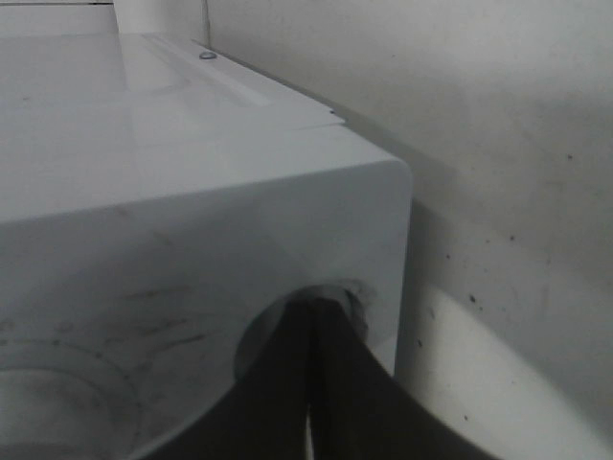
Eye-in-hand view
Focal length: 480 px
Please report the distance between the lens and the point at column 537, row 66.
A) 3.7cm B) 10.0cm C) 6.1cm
B)
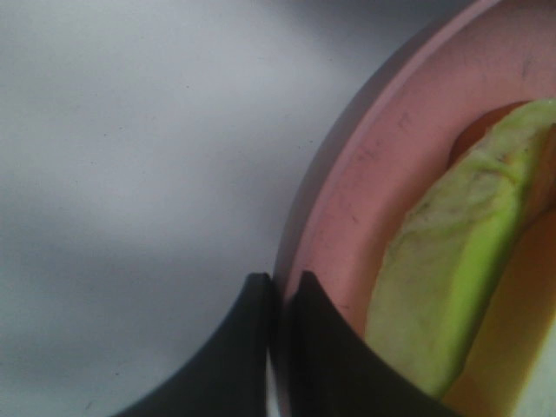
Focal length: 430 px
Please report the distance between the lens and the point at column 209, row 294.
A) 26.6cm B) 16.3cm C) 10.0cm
A)
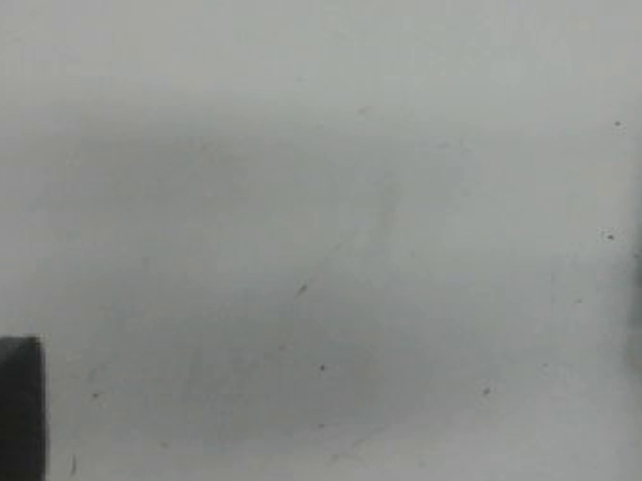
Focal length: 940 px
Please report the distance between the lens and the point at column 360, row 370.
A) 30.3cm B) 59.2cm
A)
